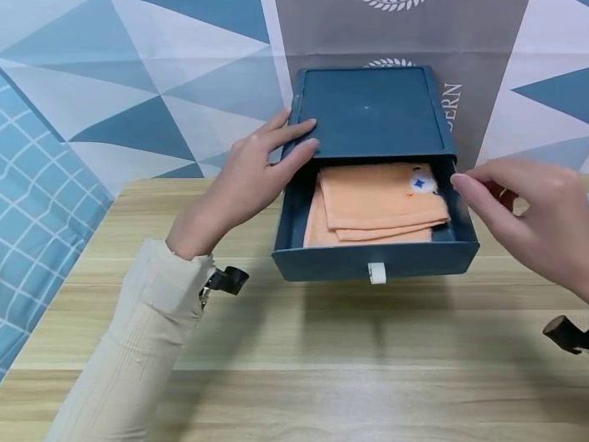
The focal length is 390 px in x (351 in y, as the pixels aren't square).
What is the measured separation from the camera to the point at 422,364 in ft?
1.492

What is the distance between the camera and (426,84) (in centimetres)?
46.6

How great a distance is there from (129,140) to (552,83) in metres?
0.652

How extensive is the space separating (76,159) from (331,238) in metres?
0.499

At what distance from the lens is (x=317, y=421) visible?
1.456 feet

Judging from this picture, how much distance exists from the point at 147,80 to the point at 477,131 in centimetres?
49.0

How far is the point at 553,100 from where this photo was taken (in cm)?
50.1

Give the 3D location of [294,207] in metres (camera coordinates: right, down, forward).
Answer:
(0.000, -0.017, 0.445)

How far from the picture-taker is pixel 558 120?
1.731ft

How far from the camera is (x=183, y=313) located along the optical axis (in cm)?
36.4

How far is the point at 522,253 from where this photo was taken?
25.7 cm

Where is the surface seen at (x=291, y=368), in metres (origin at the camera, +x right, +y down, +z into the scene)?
(-0.002, 0.196, 0.485)

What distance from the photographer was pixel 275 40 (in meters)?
0.489

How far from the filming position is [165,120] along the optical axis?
2.047ft

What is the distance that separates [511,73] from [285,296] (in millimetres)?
466

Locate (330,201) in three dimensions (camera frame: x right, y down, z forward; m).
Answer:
(0.040, -0.024, 0.425)
